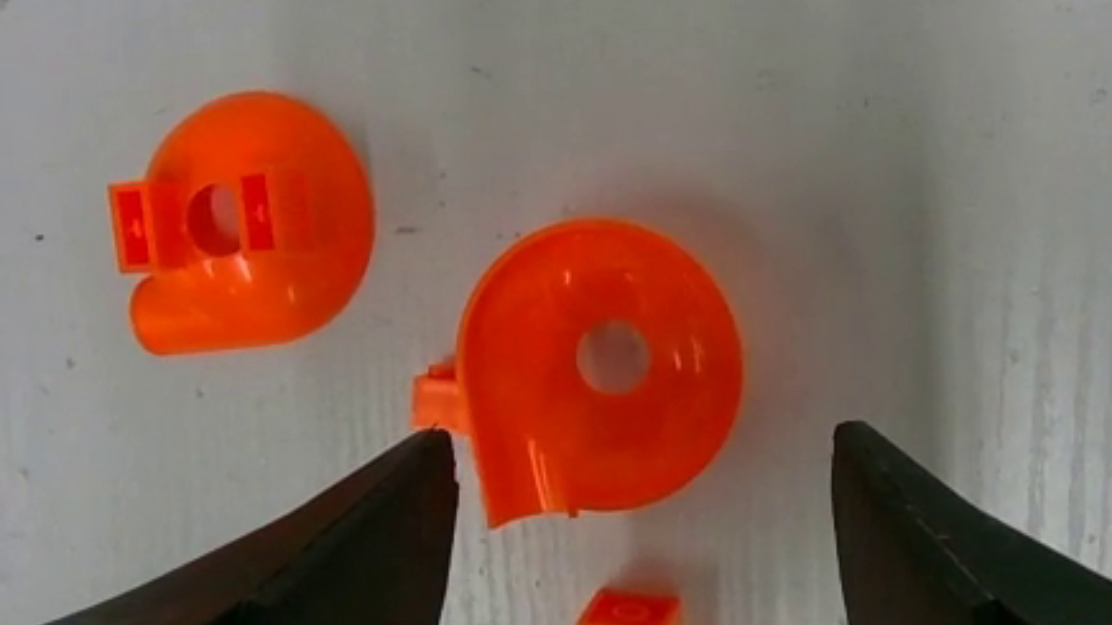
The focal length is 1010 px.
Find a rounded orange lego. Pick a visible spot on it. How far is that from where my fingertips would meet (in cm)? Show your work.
Where the fingertips would meet: pixel (643, 451), depth ~ 14.9 cm
Rounded orange lego: pixel (246, 225), depth ~ 17.1 cm
Ahead = object depth - fingertip depth = 17.1 - 14.9 = 2.2 cm
Right of the fingertips ~ -6.9 cm
Down from the fingertips ~ -3.5 cm
Distance = sqrt(ahead**2 + right**2 + down**2) = sqrt(2.2**2 + (-6.9)**2 + (-3.5)**2) = 8.0 cm
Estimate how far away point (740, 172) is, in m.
0.175
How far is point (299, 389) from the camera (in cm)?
19.2
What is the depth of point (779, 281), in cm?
17.5
